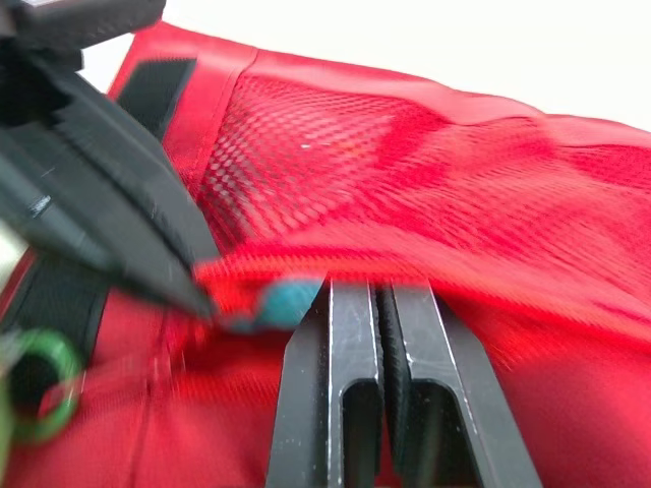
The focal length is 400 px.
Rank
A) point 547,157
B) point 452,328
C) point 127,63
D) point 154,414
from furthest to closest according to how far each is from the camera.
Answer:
point 127,63 → point 547,157 → point 154,414 → point 452,328

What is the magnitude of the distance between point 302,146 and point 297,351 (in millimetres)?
75

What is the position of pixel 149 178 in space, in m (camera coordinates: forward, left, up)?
(0.094, 0.042, 0.016)

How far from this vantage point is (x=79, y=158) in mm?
91

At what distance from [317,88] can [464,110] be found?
0.175 ft

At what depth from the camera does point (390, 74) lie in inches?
6.11

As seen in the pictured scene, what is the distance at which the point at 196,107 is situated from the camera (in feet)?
0.477

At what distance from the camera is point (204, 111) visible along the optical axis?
0.143 m

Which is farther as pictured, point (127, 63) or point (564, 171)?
point (127, 63)

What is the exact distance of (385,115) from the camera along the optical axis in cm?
13.4

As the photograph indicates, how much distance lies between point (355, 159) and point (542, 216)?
0.174ft

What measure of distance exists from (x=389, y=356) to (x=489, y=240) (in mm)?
41

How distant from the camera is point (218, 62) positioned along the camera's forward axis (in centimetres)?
16.4

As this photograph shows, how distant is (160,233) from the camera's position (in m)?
0.090

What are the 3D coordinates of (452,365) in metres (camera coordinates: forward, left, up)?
(0.061, -0.019, -0.019)

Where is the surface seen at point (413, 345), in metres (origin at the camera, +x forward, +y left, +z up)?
(0.063, -0.014, -0.016)

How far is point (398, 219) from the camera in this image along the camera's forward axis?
0.308 feet

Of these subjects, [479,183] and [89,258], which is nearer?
[89,258]

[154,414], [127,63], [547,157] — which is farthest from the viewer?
[127,63]

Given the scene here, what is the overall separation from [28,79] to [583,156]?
154 mm

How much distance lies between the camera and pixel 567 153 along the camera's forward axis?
0.124 m

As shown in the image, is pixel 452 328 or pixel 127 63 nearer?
pixel 452 328

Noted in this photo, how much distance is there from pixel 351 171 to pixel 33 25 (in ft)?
0.267
